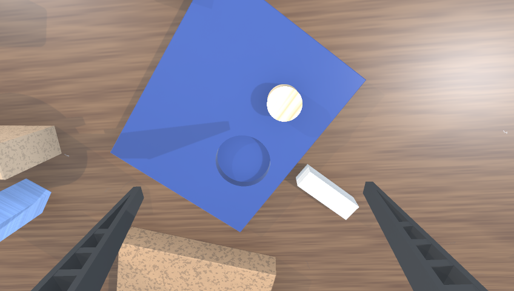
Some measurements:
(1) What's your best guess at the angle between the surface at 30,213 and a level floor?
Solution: ~90°
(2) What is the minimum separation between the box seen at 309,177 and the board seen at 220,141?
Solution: ~1 cm
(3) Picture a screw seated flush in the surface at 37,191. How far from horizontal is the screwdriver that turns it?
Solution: ~0°
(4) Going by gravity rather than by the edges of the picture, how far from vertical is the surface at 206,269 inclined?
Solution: ~90°
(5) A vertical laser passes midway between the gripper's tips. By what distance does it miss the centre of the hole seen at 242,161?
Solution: ~3 cm
